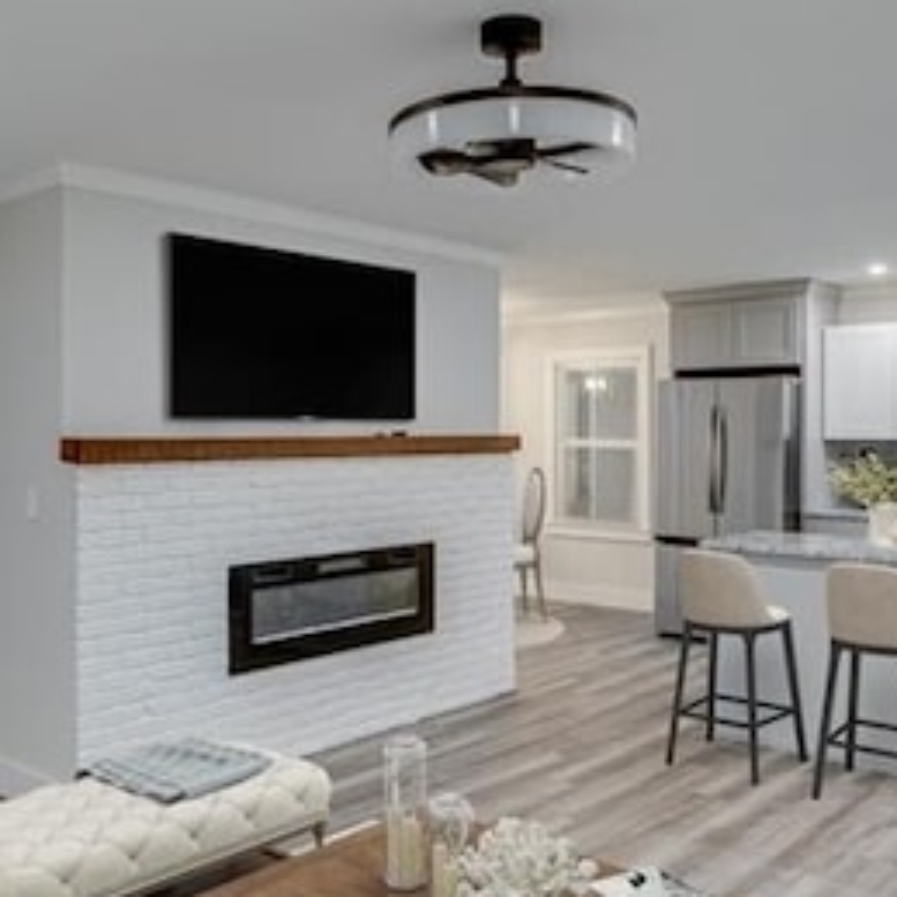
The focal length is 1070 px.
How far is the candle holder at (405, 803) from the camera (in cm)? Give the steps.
Edges: (405, 733), (405, 891)
Actual size ≈ 34.8 cm
Size in pixels = 891 - 733 = 158 px
Depth = focal length * actual size / size in pixels = 1070 * 34.8 / 158 = 235.7 cm
